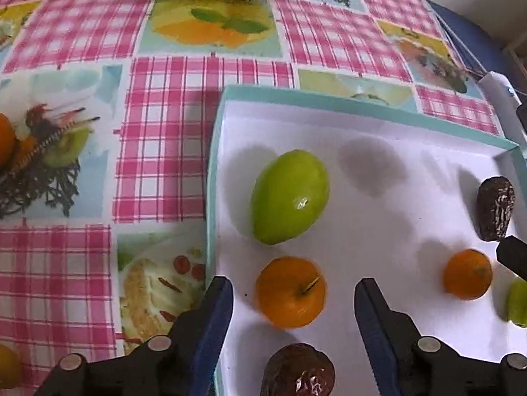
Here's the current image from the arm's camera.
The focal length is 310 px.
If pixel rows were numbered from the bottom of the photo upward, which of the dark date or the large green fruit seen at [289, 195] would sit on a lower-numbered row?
the dark date
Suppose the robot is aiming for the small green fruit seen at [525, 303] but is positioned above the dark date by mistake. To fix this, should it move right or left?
right
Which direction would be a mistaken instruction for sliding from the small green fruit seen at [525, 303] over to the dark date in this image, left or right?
right
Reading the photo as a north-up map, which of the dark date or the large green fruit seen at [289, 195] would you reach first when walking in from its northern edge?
the large green fruit
